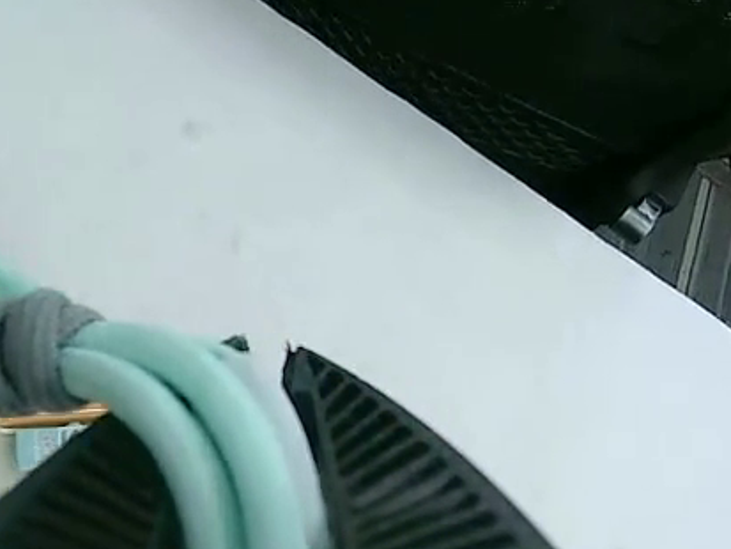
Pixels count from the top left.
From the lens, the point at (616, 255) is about 20.8 inches away.
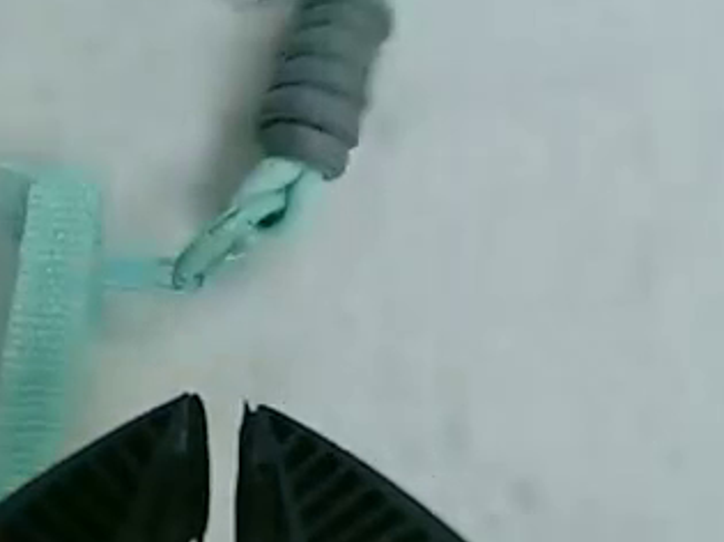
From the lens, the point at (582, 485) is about 7.8 inches away.
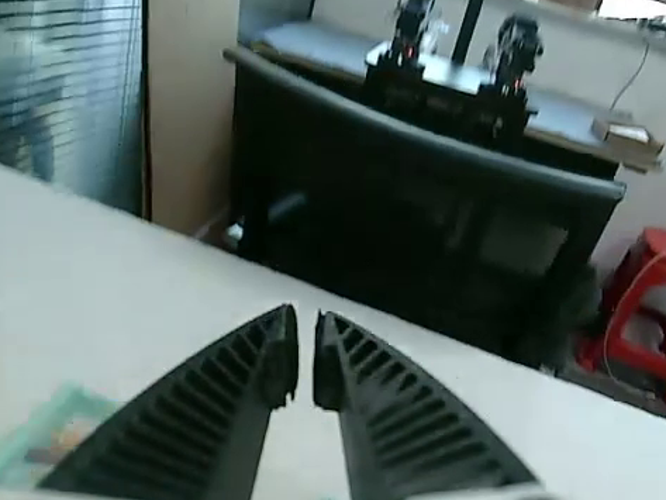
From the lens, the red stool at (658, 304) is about 82.2 inches away.
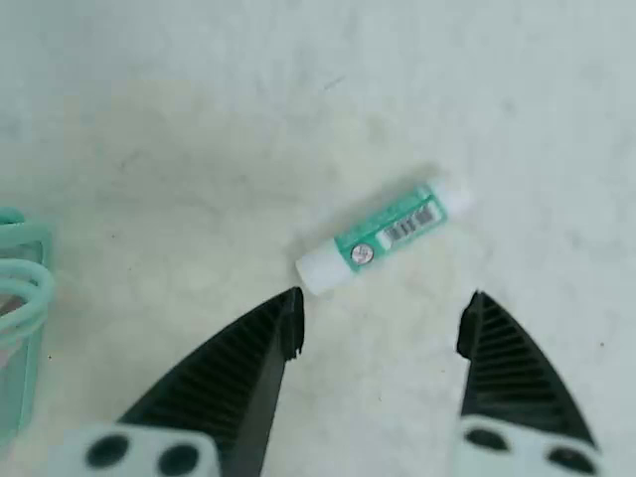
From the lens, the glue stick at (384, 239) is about 8.3 inches away.
